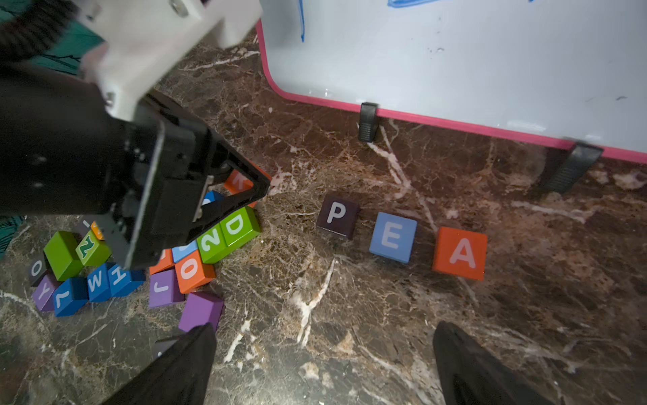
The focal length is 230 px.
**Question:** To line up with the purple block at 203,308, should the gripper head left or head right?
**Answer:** left

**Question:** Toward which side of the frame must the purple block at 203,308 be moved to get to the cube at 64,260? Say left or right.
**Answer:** left

